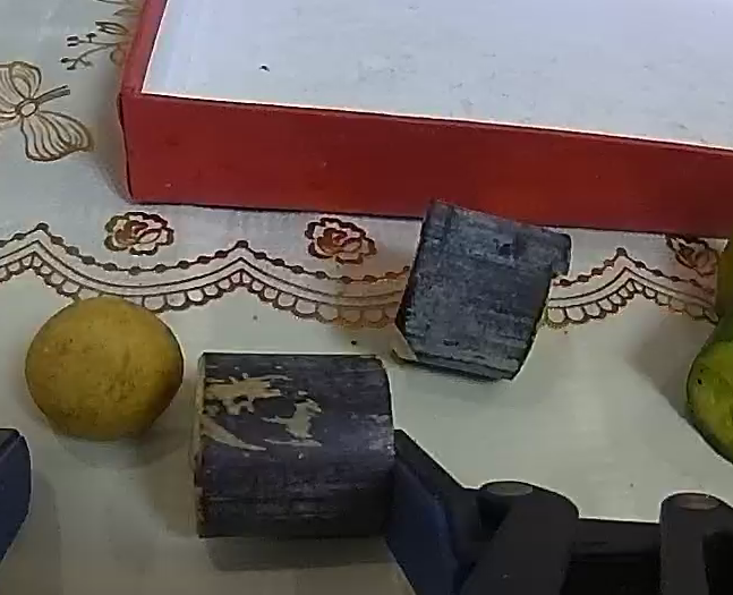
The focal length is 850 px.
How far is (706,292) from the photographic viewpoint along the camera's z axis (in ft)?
0.750

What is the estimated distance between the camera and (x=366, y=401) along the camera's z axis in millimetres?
140

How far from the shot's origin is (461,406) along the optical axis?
0.191m

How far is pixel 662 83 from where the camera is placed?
1.018 ft

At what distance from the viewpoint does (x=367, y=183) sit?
222 mm

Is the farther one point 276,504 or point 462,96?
point 462,96

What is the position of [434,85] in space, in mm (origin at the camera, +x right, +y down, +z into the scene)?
(24, -71, 284)

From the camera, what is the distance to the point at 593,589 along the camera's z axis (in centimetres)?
9.8

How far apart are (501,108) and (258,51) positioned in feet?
0.285

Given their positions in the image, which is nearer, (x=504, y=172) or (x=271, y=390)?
(x=271, y=390)

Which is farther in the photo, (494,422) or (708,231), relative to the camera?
(708,231)

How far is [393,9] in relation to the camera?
12.60 inches

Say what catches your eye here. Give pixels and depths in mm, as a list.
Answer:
- yellow round fruit (102,366): 156 mm
- dark purple chunk (295,449): 133 mm
- red tray (547,171): 220 mm

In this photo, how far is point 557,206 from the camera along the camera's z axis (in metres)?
0.231

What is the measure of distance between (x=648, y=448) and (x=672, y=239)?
0.079 m

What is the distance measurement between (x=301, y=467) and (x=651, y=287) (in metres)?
0.133

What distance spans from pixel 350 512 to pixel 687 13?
0.313 meters

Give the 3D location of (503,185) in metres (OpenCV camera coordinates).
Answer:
(0.037, -0.029, 0.224)
